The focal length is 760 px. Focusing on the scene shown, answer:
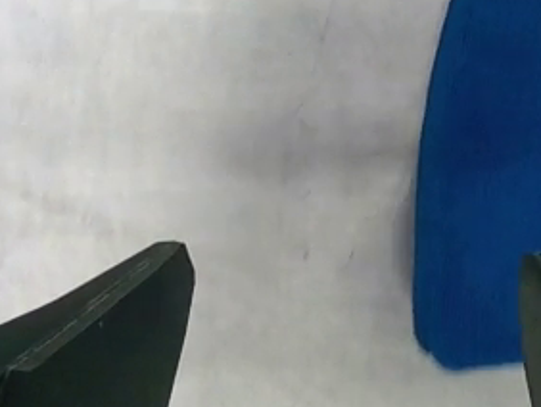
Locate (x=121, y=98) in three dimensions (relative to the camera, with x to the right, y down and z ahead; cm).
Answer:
(-4.4, -3.1, 23.2)

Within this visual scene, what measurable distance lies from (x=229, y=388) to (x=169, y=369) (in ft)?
0.391

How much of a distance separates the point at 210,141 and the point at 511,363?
0.415 ft

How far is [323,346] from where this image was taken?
0.830ft

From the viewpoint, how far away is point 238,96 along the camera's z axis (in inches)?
9.09

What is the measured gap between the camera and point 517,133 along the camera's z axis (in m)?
0.229

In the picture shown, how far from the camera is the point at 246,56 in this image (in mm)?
227

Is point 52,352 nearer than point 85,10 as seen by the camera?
Yes

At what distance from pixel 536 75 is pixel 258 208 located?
9.6 cm

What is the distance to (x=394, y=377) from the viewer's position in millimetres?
256

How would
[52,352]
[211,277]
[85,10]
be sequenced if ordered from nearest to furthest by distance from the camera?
[52,352] < [85,10] < [211,277]

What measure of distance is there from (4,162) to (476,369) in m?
0.166

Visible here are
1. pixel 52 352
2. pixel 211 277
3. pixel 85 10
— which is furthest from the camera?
pixel 211 277

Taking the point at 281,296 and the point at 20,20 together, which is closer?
the point at 20,20

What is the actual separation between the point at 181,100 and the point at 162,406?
0.115 metres

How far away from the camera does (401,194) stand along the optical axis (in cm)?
23.8

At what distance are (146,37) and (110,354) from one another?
0.442ft

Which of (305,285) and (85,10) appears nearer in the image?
(85,10)

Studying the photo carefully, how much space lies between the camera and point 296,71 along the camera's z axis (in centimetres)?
22.8

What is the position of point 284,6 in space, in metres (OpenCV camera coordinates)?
(0.004, -0.058, 0.223)

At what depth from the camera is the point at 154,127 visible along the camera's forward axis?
234 mm

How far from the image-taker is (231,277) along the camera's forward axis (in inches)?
9.73

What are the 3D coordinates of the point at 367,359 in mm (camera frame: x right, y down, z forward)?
(33, 53, 254)
